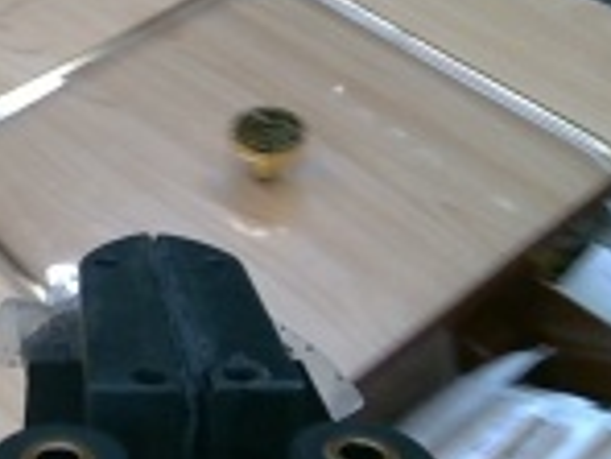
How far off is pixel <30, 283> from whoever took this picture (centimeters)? It's roughly 36.8 cm from the lens.
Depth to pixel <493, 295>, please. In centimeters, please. About 31.5 cm.
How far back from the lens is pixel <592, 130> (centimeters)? 46.4 cm, roughly.
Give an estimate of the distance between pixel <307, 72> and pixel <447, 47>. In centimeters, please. Somewhere around 7.5 cm.
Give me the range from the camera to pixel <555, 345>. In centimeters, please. Approximately 32.7 cm.
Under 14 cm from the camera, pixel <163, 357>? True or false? True.
